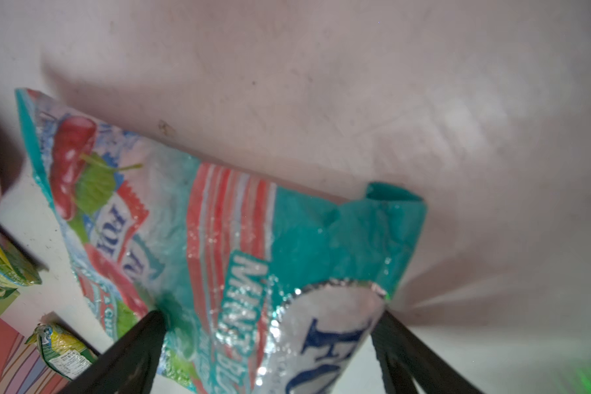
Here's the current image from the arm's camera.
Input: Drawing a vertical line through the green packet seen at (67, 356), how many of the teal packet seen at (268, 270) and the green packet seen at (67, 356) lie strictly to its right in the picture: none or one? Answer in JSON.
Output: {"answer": "one"}
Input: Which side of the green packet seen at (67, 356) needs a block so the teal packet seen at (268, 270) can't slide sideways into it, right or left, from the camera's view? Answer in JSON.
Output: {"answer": "right"}
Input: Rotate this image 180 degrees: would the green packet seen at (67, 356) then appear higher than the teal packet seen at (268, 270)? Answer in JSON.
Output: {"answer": "yes"}
